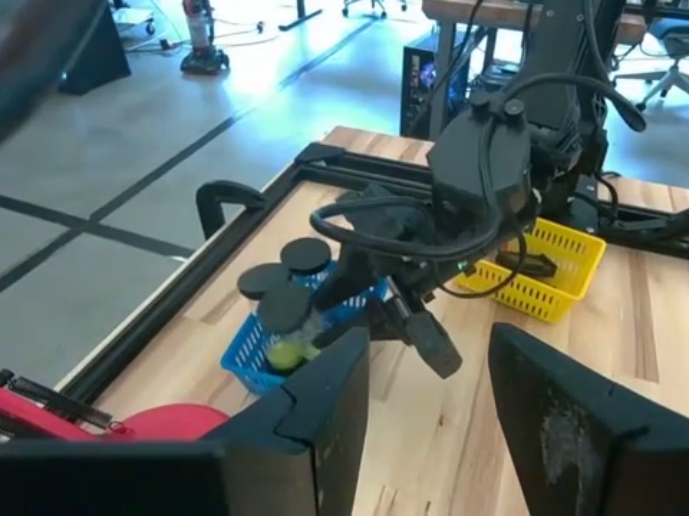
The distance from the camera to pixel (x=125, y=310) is 1.73 m.
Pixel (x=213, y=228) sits 0.67 m from the camera.
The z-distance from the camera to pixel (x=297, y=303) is 0.38 m.
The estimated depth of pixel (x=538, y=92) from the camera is 0.35 m.
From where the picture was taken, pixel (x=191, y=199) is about 2.27 m away.
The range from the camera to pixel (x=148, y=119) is 2.97 m.
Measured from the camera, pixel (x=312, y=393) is 0.07 m away.
